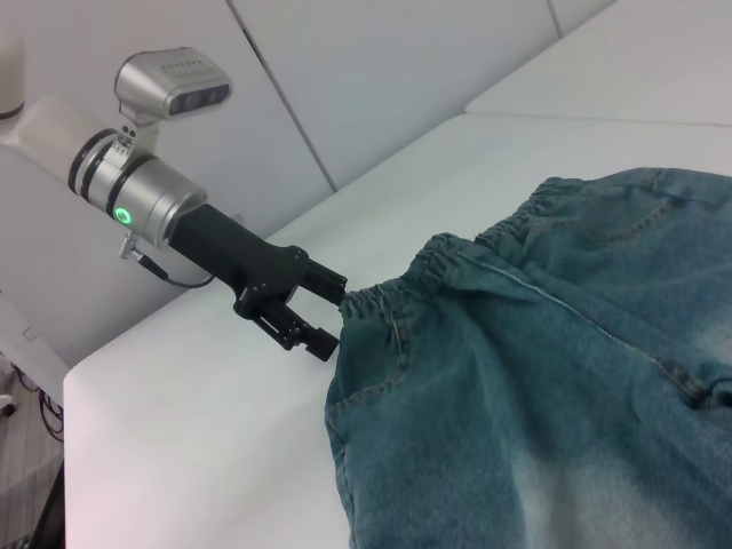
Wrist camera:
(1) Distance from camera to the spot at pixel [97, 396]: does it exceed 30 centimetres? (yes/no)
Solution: yes
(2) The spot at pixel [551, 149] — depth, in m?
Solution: ~0.671 metres
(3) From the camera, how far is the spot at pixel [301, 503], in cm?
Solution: ~42.0 centimetres
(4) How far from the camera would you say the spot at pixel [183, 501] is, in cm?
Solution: ~48.4 centimetres
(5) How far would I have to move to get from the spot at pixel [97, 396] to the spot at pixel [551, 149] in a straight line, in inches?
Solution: ~20.4 inches
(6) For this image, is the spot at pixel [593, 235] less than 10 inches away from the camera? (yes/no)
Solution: no
